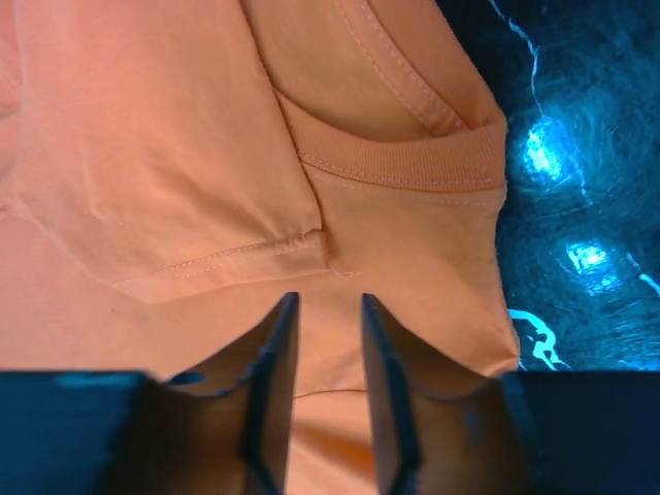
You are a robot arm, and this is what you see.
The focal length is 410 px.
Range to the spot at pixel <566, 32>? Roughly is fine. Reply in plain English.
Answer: In camera coordinates, the spot at pixel <566, 32> has a depth of 12 cm.
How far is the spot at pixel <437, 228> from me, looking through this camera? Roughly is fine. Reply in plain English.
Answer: The range from the camera to the spot at pixel <437, 228> is 16 cm.
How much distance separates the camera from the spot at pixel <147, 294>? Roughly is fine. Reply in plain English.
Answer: The distance from the camera to the spot at pixel <147, 294> comes out to 24 cm.
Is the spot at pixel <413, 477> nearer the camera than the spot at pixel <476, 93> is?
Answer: yes
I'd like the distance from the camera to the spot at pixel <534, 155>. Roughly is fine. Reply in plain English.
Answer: The distance from the camera to the spot at pixel <534, 155> comes out to 14 cm.
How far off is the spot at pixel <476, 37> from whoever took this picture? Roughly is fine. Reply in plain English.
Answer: The distance between the lens and the spot at pixel <476, 37> is 13 cm.
